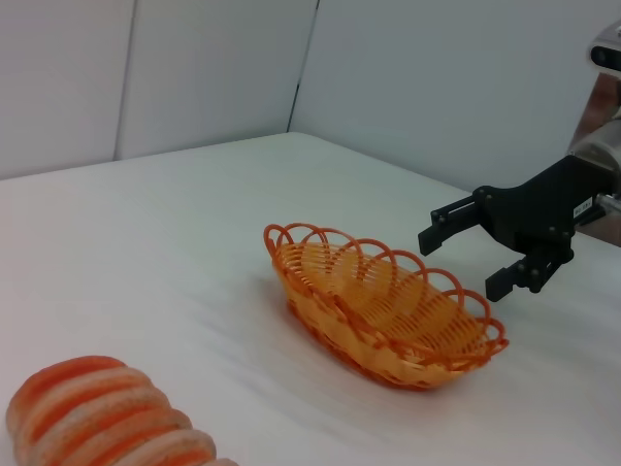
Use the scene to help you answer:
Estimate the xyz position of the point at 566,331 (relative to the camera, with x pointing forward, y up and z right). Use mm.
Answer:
(506, -78, 203)

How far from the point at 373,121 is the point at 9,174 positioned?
20.28 inches

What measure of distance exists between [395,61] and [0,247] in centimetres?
60.1

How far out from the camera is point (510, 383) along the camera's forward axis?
1.341 ft

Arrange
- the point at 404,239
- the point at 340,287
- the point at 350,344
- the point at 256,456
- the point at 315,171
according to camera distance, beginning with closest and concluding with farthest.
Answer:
the point at 256,456, the point at 350,344, the point at 340,287, the point at 404,239, the point at 315,171

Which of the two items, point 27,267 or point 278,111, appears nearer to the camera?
point 27,267

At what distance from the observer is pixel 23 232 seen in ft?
1.415

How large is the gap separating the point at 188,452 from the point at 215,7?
21.61 inches

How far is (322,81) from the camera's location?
90.7 centimetres

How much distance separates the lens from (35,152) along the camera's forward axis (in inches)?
20.60

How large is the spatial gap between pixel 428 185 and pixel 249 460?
60.4 cm

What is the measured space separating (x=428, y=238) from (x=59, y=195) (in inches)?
11.77

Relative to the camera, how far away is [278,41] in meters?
0.814

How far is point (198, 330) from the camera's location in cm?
37.2

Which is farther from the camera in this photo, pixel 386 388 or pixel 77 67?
pixel 77 67

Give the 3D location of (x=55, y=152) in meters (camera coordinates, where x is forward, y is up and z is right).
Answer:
(0.542, 0.070, -0.219)

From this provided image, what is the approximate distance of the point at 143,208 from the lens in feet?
1.713

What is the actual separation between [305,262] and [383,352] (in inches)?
4.65

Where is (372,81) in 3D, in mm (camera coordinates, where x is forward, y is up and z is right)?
(876, 210, 86)

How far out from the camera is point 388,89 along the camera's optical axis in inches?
34.23

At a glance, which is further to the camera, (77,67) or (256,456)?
(77,67)

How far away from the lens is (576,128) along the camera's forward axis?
2.569ft

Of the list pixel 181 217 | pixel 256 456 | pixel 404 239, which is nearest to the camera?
pixel 256 456
